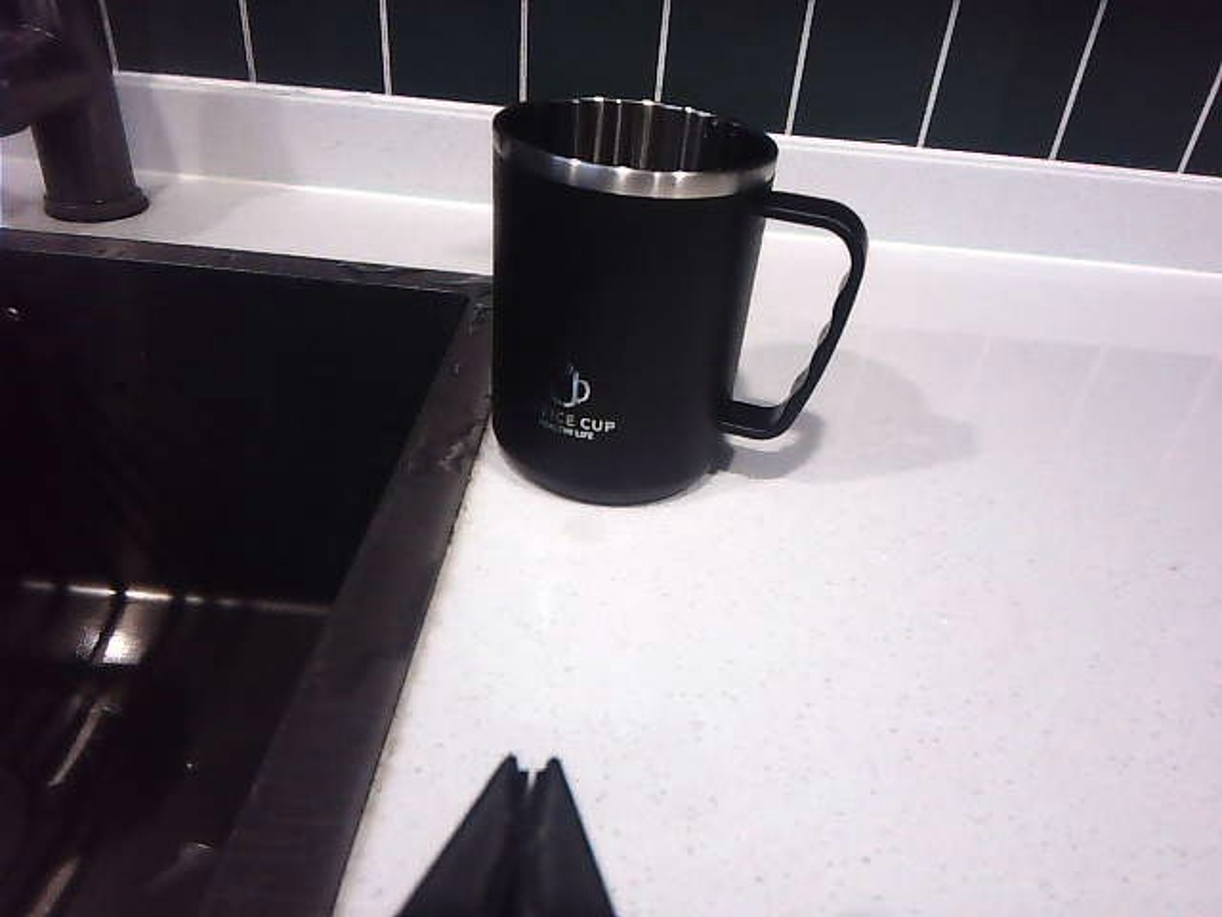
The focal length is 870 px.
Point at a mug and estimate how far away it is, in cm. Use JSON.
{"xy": [634, 205], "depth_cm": 22.9}
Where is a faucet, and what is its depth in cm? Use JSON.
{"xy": [58, 81], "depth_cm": 40.2}
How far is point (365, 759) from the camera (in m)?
0.192
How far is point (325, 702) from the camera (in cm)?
20.4
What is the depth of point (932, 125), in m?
0.500
